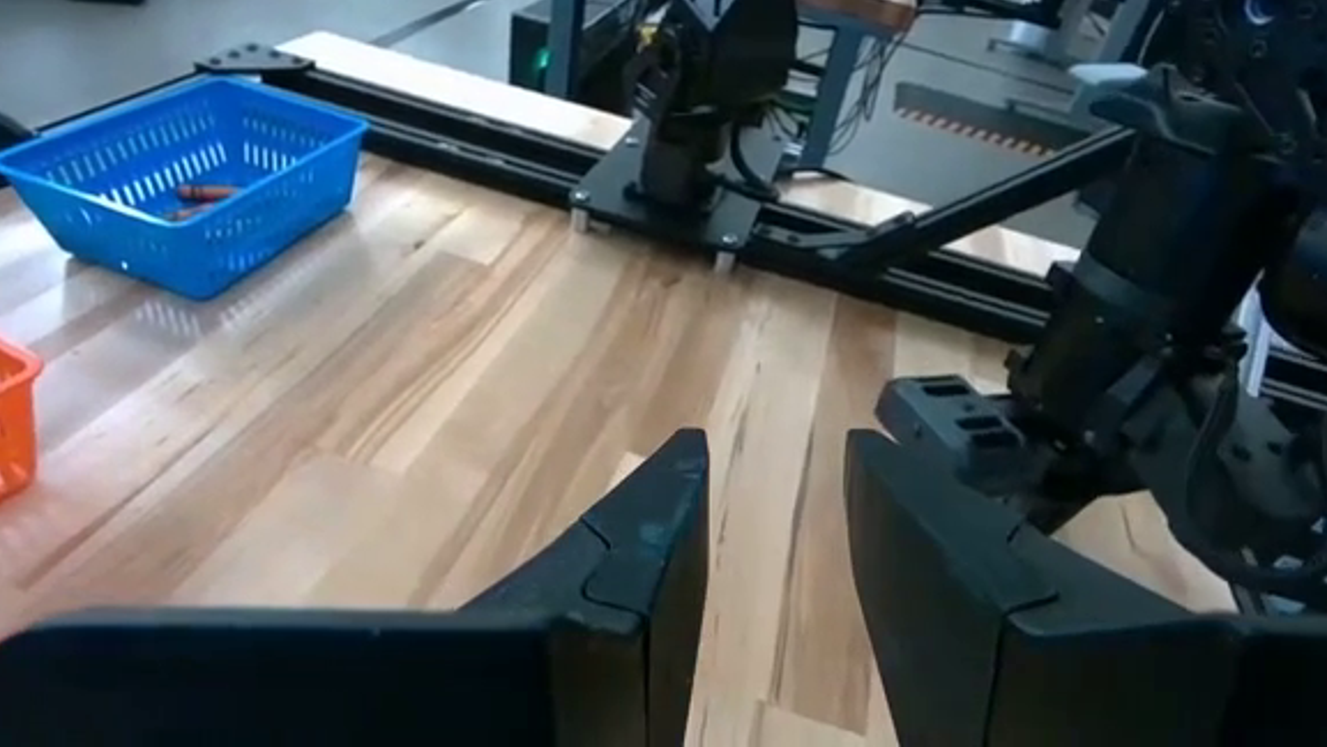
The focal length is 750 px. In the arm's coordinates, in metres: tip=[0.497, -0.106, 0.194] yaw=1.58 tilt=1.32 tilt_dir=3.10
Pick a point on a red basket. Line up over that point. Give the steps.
Red basket: pixel (17, 365)
Spot straight below the gripper: below the picture
Offset right in the picture ≈ -0.250 m
Offset up in the picture ≈ 0.140 m
Picture right, in the arm's axes = (cos(yaw), sin(yaw)) = (cos(1.58), sin(1.58)) = (-0.009, 1.000)
Picture up, in the arm's axes = (-sin(yaw), cos(yaw)) = (-1.000, -0.009)
Move = offset right × picture right + offset up × picture up = -0.250 × (-0.009, 1.000) + 0.140 × (-1.000, -0.009) = (-0.138, -0.251) m
Goal = tip + move = (0.497, -0.106) + (-0.138, -0.251) = (0.359, -0.357) m
Distance to move = √((-0.138)² + (-0.251)²) = 0.286 m
Lined up already (within 0.02 m)? 0.286 ≥ 0.02, so no
